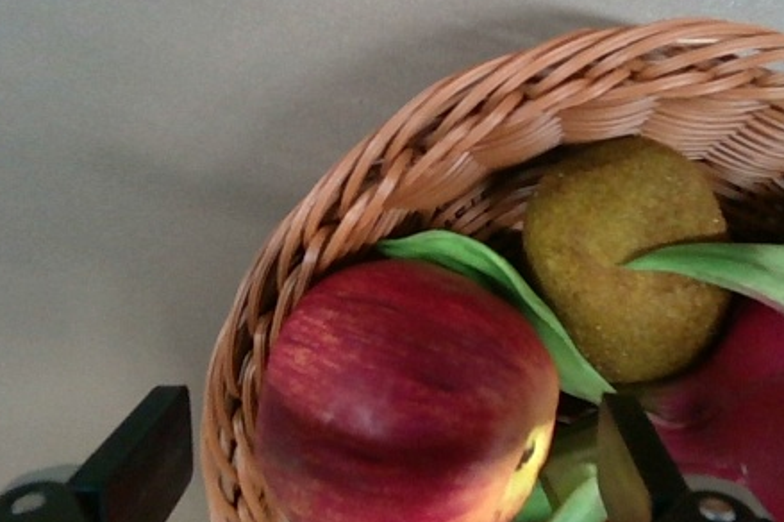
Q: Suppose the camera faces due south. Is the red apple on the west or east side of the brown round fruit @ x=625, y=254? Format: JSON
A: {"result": "east"}
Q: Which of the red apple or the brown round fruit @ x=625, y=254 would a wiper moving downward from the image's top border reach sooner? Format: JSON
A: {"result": "the brown round fruit"}
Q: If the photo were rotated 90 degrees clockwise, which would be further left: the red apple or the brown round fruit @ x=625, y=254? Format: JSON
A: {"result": "the red apple"}
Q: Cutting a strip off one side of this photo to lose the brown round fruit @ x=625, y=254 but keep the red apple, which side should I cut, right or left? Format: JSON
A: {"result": "right"}
